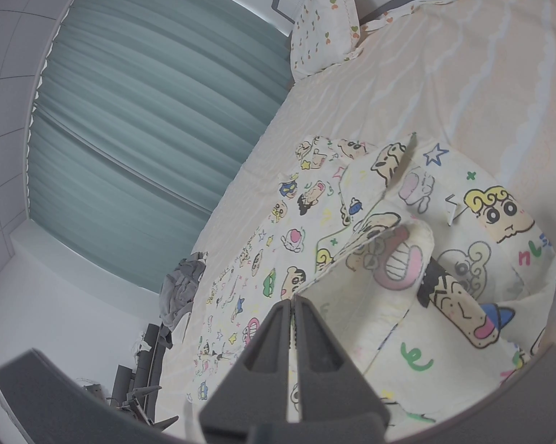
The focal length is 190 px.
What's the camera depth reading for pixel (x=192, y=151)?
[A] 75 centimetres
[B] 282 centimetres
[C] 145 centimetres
C
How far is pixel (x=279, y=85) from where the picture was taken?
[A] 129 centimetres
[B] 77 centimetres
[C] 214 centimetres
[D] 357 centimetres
A
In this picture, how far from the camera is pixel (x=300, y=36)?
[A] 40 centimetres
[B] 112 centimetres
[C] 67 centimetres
C
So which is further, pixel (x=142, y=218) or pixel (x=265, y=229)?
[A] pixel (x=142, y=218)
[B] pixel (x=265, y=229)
A
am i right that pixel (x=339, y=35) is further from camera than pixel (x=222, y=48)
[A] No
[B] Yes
A
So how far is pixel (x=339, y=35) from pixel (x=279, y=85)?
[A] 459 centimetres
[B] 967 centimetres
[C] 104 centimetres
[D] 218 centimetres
C
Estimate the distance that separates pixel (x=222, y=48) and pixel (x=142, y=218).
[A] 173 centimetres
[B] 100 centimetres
A
